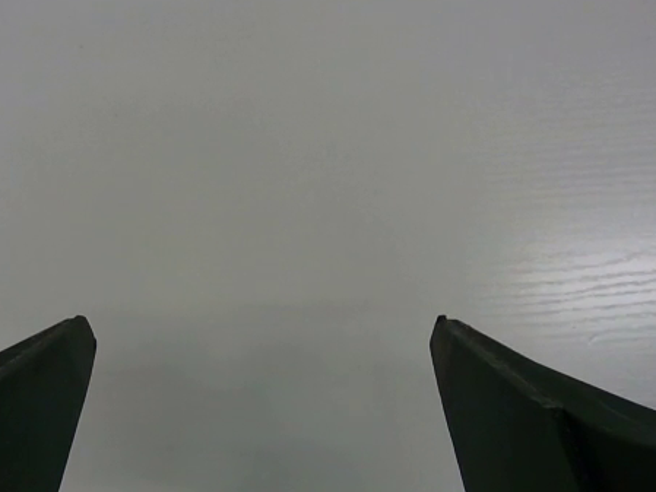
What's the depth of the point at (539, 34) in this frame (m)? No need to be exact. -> About 0.28 meters from the camera.
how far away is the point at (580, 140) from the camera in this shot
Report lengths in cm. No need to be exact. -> The depth is 27 centimeters.
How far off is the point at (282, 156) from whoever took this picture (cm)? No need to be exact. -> Roughly 30 centimeters.
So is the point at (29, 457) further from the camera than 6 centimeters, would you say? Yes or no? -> Yes.
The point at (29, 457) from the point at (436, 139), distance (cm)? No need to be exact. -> Best guess: 23 centimeters.
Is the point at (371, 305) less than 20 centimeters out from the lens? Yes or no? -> No.
